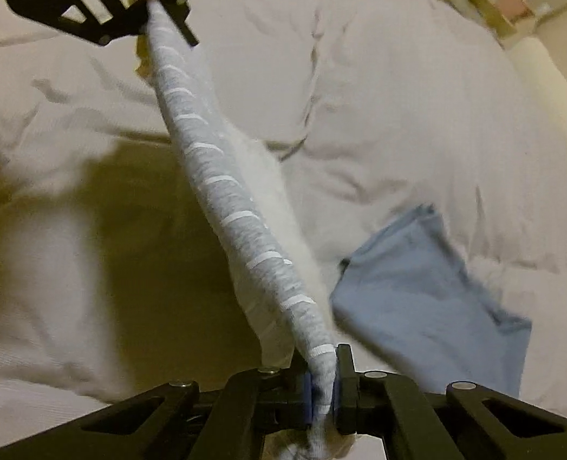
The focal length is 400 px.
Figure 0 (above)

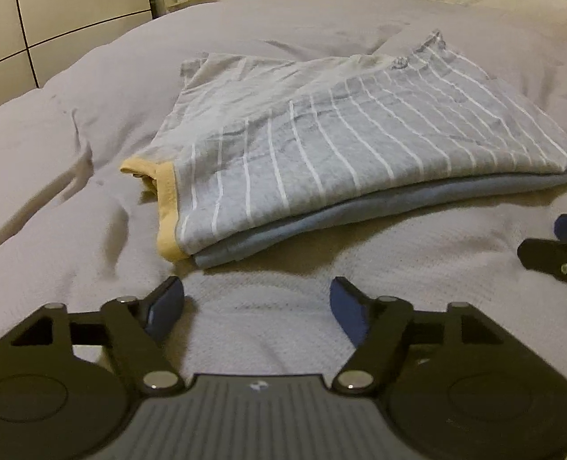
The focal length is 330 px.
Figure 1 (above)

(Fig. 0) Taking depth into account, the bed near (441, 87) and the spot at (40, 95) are 62.0 cm apart.
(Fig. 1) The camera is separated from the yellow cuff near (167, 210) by 18.8 cm.
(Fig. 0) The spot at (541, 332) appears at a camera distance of 48.8 cm.
